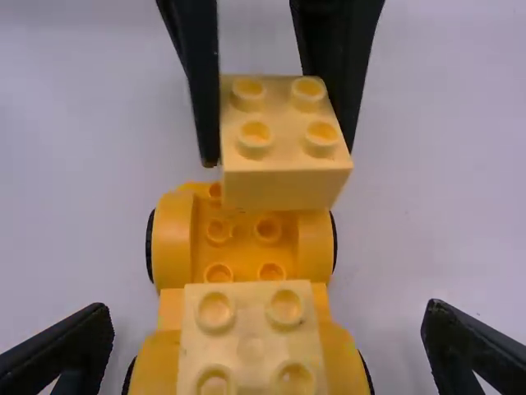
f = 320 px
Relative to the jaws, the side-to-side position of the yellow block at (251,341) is 0.3cm left.
